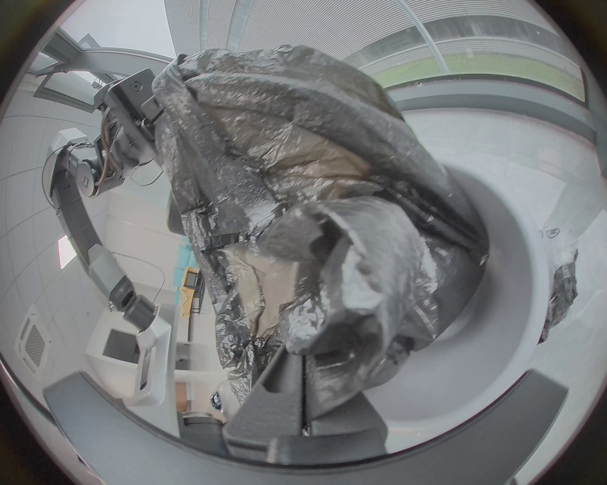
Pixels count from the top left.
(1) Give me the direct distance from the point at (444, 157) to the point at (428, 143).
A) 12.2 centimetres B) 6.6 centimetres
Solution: B)
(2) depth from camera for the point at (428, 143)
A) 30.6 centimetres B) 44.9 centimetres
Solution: A)
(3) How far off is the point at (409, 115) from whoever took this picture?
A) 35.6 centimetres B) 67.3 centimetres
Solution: A)
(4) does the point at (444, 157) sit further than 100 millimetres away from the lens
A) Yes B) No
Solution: A)
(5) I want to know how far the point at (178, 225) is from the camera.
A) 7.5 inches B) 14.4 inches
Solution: B)
